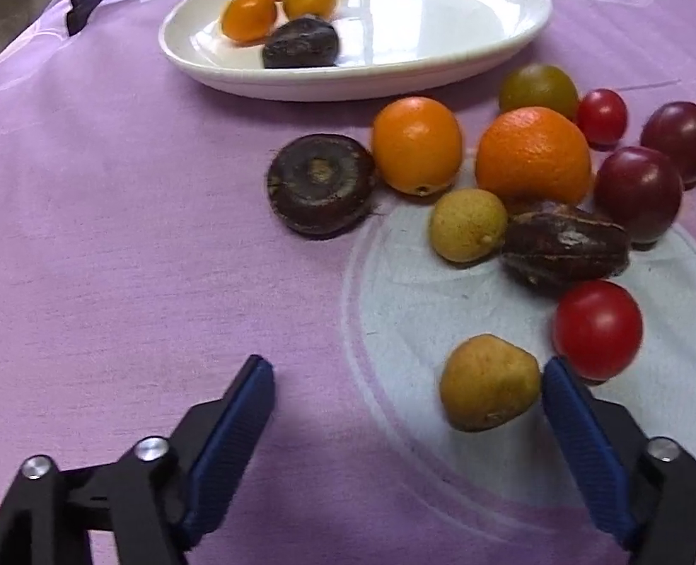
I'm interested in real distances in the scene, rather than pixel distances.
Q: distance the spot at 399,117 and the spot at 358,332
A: 8.1 cm
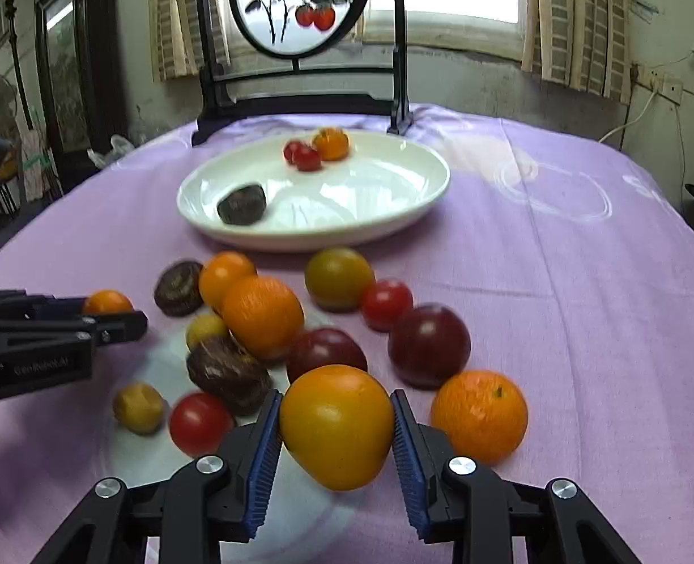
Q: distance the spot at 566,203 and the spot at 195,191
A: 38.6 cm
